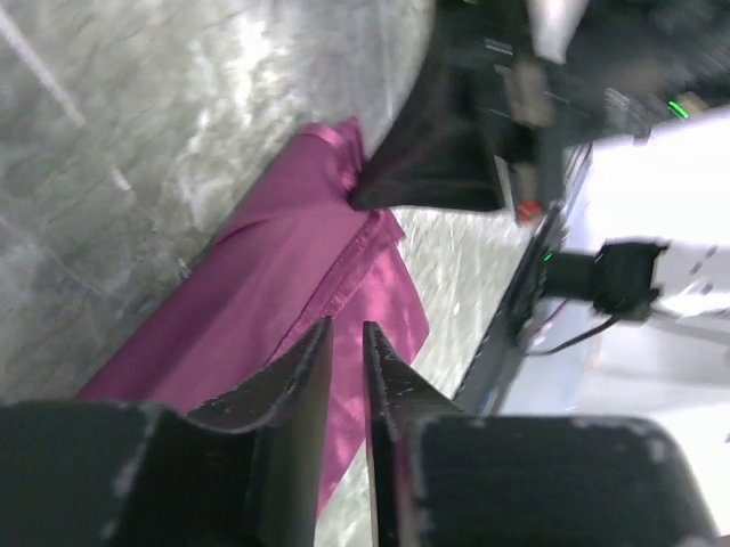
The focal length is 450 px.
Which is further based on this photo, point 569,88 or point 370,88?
point 370,88

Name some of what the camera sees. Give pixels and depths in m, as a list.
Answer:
- cloth [262, 285]: 0.189 m

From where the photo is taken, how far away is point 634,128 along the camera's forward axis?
0.151 metres

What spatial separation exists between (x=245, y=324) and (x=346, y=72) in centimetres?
14.3

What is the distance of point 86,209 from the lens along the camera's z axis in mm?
144

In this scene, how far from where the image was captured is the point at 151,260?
0.164m

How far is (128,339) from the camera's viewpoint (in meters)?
0.157

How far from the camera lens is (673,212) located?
72.4cm

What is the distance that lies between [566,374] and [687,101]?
778mm

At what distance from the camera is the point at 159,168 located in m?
0.162

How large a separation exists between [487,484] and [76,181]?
156 mm

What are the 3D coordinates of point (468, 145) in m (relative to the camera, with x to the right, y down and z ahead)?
(0.043, -0.054, 0.182)

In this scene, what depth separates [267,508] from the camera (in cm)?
6.2

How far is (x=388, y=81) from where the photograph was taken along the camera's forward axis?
26.6 cm

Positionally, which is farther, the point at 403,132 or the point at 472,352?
the point at 472,352

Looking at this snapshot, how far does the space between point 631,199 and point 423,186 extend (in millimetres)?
684

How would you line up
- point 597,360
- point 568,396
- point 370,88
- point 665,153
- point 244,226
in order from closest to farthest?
point 244,226, point 370,88, point 665,153, point 568,396, point 597,360

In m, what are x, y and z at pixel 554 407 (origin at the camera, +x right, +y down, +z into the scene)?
(0.338, 0.231, 0.783)
